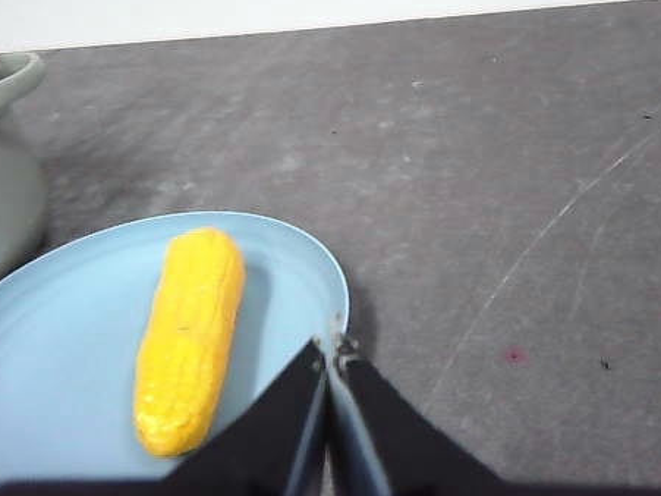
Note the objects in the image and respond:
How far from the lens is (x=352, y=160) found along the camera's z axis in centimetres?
46.8

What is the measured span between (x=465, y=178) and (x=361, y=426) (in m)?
0.35

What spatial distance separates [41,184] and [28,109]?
0.971ft

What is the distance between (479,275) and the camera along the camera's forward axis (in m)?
0.34

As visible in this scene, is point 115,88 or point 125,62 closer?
point 115,88

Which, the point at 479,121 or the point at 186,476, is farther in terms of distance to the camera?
the point at 479,121

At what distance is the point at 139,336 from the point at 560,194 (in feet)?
0.83

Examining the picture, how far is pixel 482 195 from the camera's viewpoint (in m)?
0.41

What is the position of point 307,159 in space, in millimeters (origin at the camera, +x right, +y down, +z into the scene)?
(-17, -65, 481)

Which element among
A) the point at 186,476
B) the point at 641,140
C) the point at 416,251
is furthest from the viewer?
the point at 641,140

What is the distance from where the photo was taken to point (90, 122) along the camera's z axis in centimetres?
60.1

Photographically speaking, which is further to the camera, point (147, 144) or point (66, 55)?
point (66, 55)

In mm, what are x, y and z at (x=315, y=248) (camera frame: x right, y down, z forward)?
(-8, 0, 347)

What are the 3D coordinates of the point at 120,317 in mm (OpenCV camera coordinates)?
(-109, 36, 345)

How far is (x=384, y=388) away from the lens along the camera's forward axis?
0.11m

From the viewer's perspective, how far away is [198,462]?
84 millimetres

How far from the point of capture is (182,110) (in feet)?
1.95

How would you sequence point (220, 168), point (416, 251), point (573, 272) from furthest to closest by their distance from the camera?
point (220, 168) → point (416, 251) → point (573, 272)

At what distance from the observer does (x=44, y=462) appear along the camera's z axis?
272mm

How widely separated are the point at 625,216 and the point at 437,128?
167 millimetres

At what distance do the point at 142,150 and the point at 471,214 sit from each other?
283mm

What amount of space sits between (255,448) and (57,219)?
41.3 cm

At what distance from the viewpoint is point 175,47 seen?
767 millimetres
